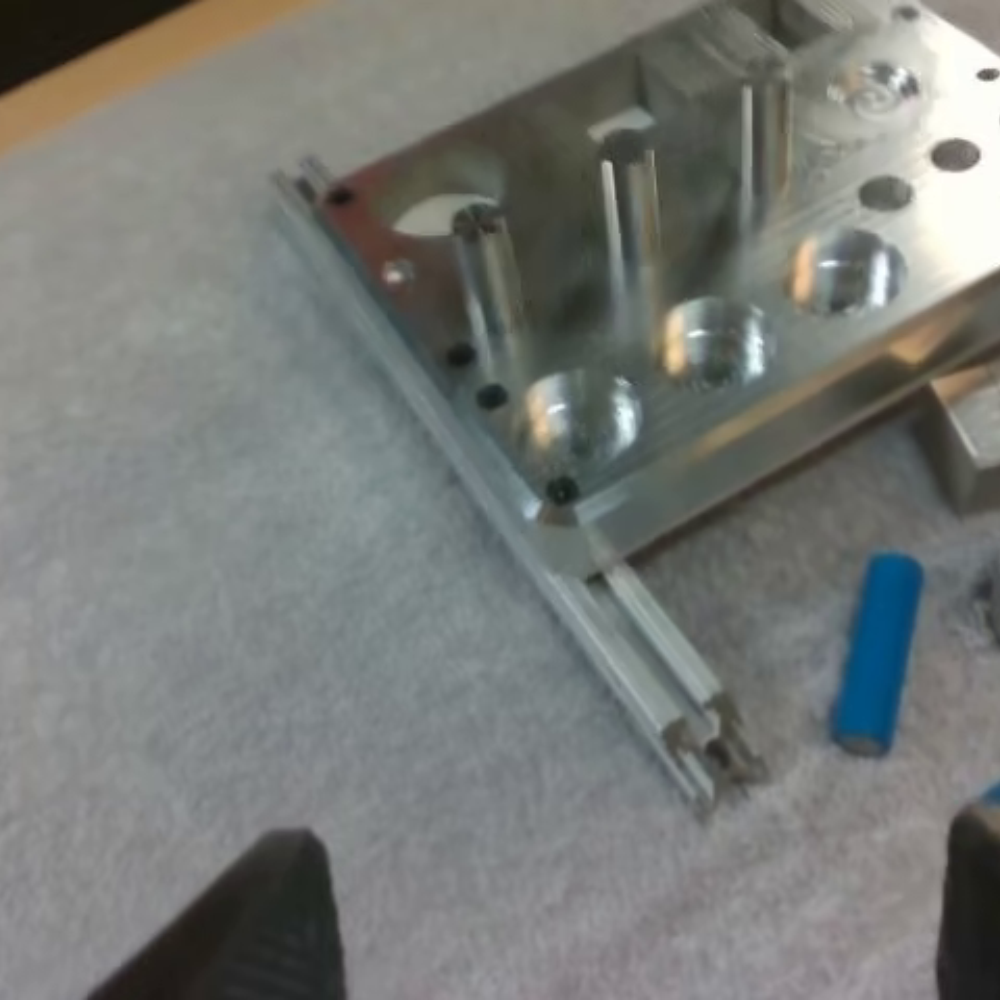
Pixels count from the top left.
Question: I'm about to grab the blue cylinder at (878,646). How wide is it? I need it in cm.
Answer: Best guess: 1.8 centimeters.

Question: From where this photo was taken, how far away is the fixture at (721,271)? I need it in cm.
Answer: It's roughly 43.1 centimeters from the lens.

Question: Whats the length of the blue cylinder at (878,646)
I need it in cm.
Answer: close to 6.7 centimeters

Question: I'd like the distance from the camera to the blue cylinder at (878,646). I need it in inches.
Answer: 15.4 inches from the camera.

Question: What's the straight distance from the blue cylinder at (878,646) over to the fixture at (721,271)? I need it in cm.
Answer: The distance is about 13.7 centimeters.

